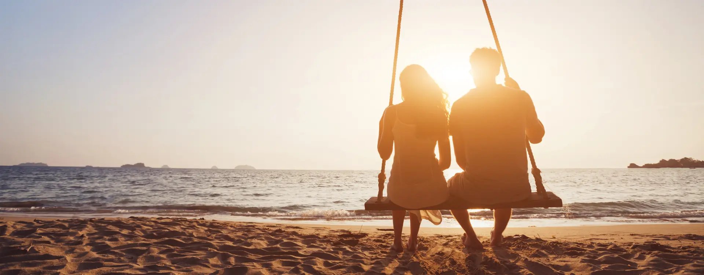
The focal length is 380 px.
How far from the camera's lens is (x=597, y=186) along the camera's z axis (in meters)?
19.2

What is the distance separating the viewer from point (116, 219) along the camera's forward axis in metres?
5.48

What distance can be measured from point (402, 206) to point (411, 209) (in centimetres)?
10

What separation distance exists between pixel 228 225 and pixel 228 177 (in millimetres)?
29833

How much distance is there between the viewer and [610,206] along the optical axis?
33.4 ft

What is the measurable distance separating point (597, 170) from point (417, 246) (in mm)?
85082

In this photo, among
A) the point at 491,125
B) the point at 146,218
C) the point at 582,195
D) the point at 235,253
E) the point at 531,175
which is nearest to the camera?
the point at 491,125

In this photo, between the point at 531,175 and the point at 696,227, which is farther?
the point at 531,175

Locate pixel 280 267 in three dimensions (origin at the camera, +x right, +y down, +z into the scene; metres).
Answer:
(-0.57, 1.03, 3.03)

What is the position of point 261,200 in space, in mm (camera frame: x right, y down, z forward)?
(-3080, 2143, 13016)

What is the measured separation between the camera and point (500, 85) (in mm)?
2990

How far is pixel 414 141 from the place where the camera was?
303cm

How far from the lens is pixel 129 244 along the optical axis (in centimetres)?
373

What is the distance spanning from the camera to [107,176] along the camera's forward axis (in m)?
34.1

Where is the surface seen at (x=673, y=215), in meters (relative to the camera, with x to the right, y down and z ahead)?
(7.39, 1.78, 8.79)

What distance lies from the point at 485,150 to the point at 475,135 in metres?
0.13

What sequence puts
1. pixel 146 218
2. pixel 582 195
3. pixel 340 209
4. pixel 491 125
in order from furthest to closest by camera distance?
pixel 582 195
pixel 340 209
pixel 146 218
pixel 491 125

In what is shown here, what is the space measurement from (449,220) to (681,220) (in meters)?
4.87

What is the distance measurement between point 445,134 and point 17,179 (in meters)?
35.0

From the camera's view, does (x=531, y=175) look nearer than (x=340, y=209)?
No

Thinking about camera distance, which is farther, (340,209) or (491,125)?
(340,209)

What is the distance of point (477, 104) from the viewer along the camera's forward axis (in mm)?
2918

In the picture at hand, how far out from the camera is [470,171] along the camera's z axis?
3002 mm
